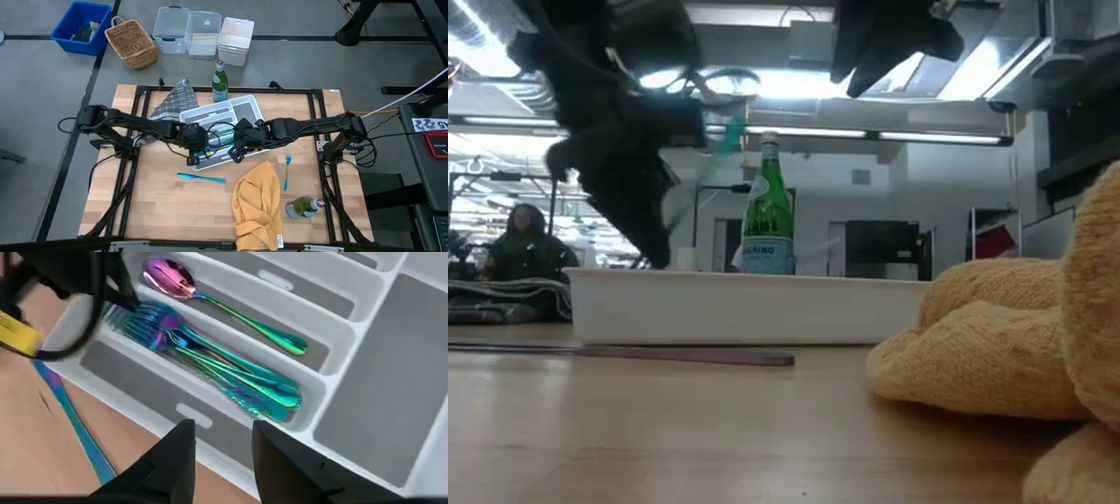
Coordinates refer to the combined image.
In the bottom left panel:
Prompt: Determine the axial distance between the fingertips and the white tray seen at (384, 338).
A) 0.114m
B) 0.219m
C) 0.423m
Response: B

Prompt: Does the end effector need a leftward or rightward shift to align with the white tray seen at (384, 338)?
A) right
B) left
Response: A

